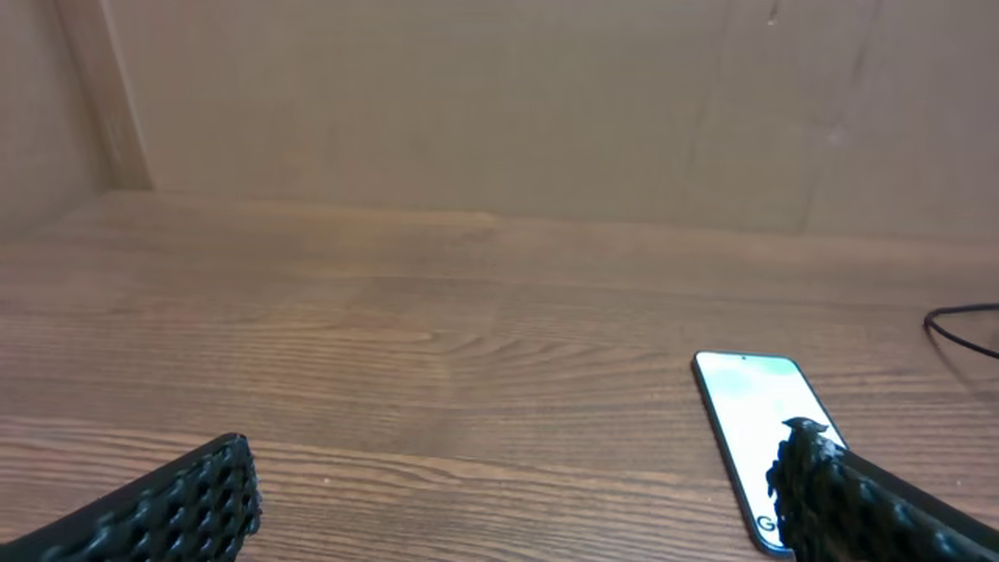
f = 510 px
Question: Find the left/right offset of the phone at pixel [757, 392] relative to the tips of the gripper. Use m.
Answer: Right: 0.178 m

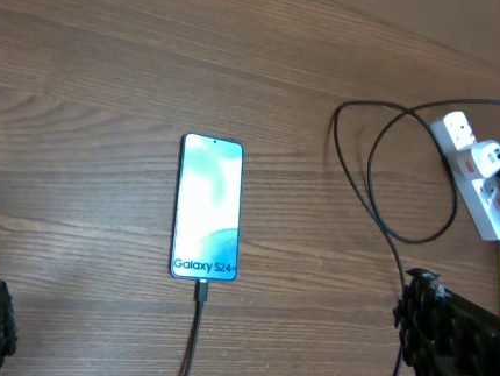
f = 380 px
Question: Find the left/right offset of the phone at pixel [211, 171] relative to the tips of the gripper. Use m.
Answer: Right: 0.018 m

